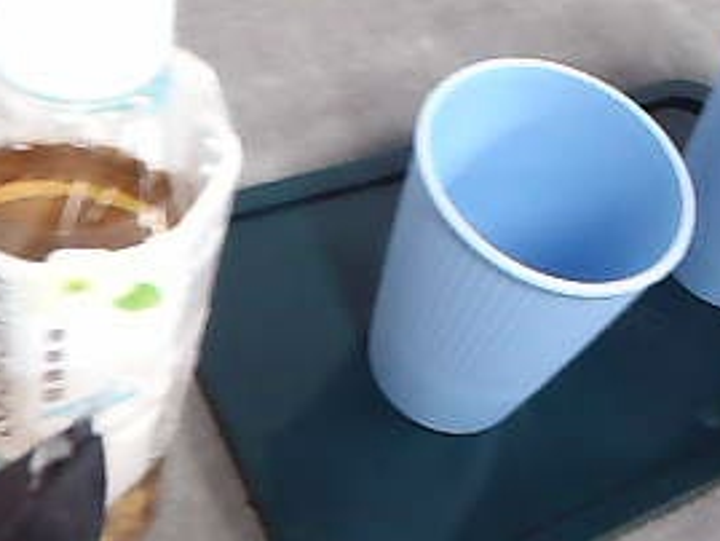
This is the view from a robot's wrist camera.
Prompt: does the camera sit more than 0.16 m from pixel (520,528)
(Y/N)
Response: Y.

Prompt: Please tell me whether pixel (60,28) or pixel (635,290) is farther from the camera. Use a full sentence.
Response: Of pixel (60,28) and pixel (635,290), the one farther from the camera is pixel (635,290).

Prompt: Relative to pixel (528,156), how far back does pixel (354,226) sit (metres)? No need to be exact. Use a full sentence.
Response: Pixel (354,226) is more remote from the camera than pixel (528,156) by 0.07 m.

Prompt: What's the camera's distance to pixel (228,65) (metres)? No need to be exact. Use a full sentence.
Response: Pixel (228,65) is at a depth of 0.48 m.

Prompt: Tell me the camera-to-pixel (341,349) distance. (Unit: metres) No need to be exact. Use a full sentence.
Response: The camera is separated from pixel (341,349) by 0.42 m.

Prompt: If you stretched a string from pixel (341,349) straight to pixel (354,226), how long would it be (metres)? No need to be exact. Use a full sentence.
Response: The distance of pixel (341,349) from pixel (354,226) is about 0.05 m.

